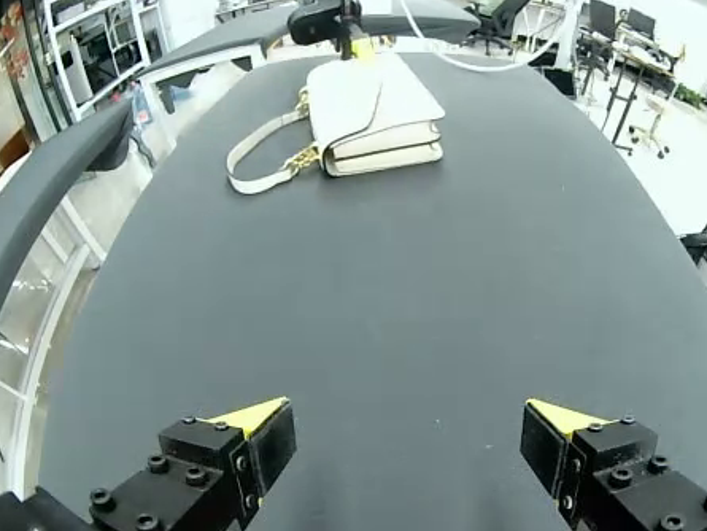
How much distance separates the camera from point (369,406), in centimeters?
20.4
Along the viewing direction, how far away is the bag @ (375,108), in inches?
13.5
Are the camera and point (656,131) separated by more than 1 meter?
yes
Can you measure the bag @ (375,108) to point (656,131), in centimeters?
319.3
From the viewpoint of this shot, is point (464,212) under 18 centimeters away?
no
